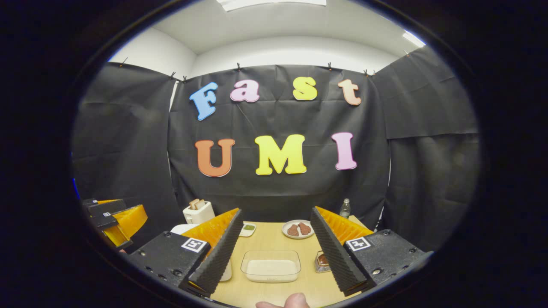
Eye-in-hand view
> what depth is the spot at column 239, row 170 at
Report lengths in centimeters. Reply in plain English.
Along the camera's viewing axis, the spot at column 239, row 170 is 94.1 centimeters out.
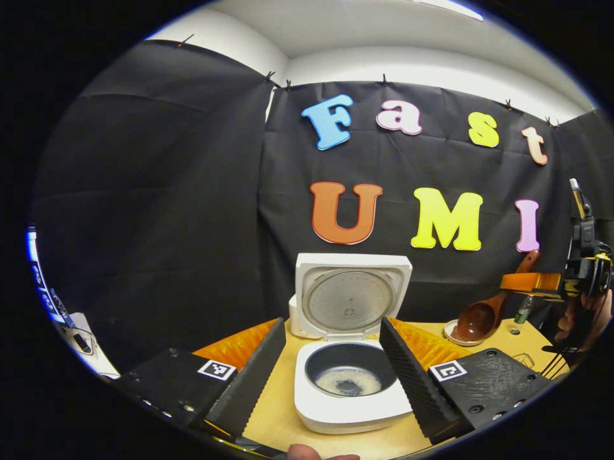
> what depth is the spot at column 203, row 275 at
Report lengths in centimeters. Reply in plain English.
Along the camera's viewing axis, the spot at column 203, row 275 is 71.0 centimeters out.
